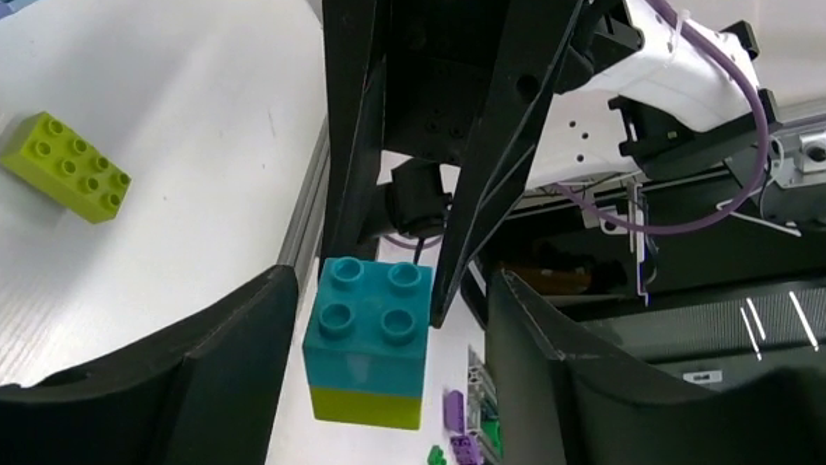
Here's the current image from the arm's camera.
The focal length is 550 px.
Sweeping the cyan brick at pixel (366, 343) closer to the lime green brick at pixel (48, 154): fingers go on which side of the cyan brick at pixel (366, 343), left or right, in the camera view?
right

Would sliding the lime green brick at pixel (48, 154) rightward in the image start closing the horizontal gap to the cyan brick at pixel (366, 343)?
yes

